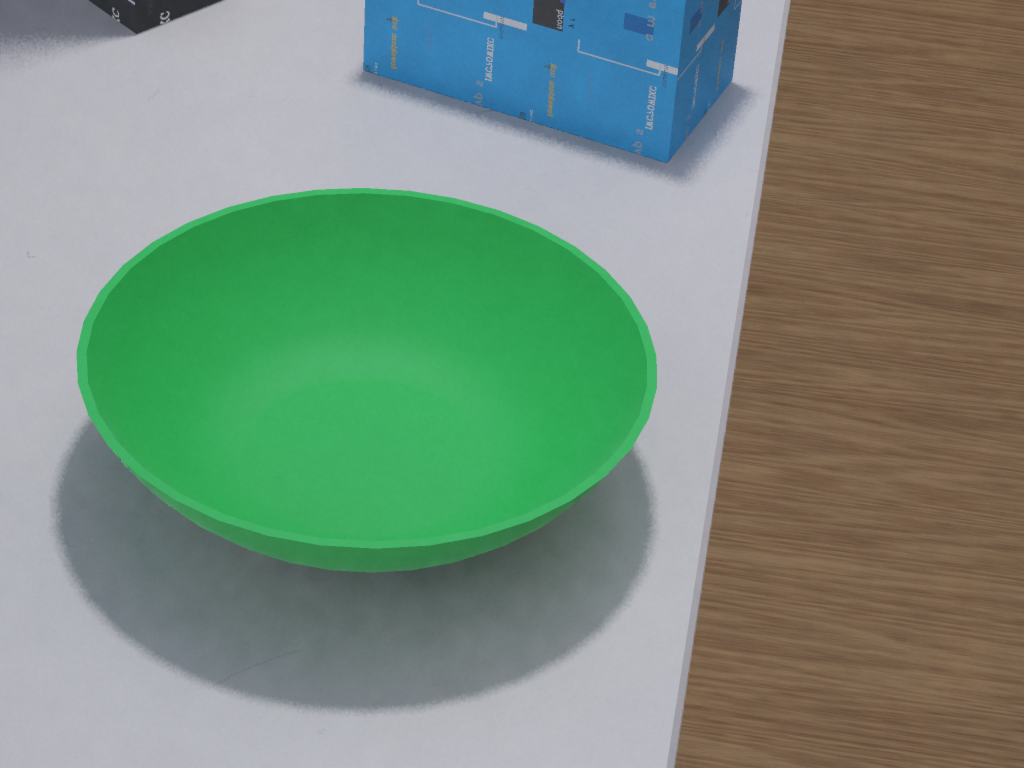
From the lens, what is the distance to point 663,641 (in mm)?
822

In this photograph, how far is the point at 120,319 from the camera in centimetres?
86.7

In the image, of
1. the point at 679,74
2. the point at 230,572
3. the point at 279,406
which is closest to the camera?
the point at 230,572

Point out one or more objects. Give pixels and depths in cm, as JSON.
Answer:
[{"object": "bowl", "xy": [366, 376], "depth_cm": 90.4}]

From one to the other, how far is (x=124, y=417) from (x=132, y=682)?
89 mm

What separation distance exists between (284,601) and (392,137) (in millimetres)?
246

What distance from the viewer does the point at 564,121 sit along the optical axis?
102.3 cm

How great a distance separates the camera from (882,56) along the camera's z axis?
2701mm

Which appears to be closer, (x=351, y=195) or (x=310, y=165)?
(x=351, y=195)

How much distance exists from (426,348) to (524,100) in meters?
0.151

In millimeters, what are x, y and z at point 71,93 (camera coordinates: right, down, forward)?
(-160, -105, 1029)

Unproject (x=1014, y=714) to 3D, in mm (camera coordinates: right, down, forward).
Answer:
(357, 235, 2019)

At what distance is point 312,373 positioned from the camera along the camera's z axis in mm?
903

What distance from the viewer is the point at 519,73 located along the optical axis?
1.020 m

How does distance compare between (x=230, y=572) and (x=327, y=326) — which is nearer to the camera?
(x=230, y=572)

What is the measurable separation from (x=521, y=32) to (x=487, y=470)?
205mm

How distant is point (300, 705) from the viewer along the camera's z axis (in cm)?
79.4

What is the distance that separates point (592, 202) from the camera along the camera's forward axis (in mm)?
993
